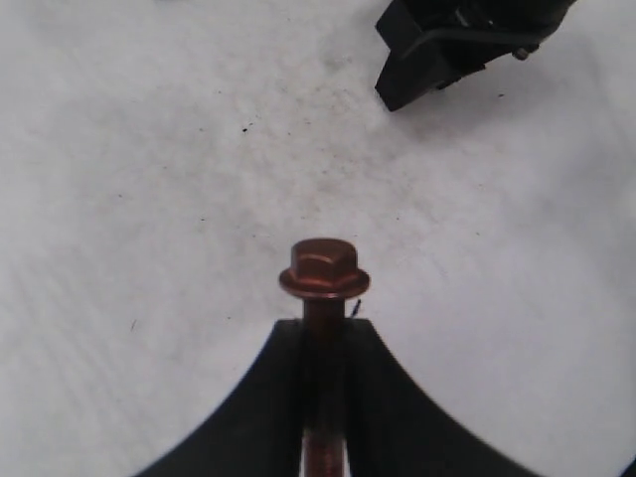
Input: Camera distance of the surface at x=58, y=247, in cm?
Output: 25.0
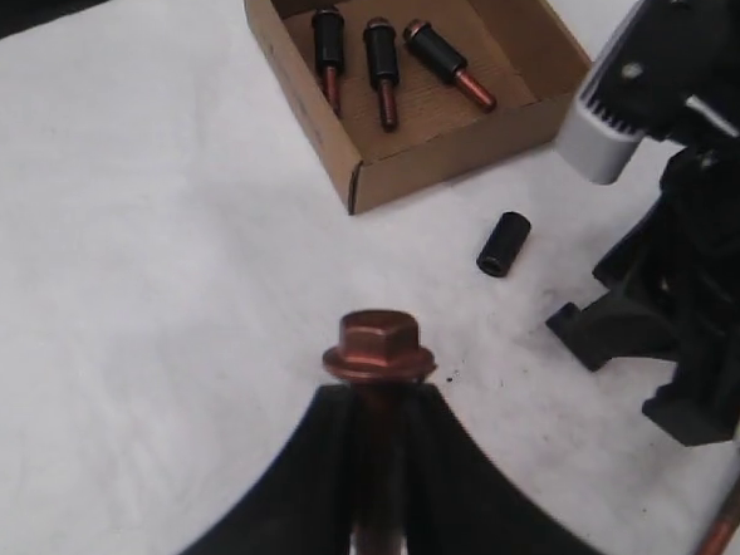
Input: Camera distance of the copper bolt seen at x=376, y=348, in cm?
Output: 10.8
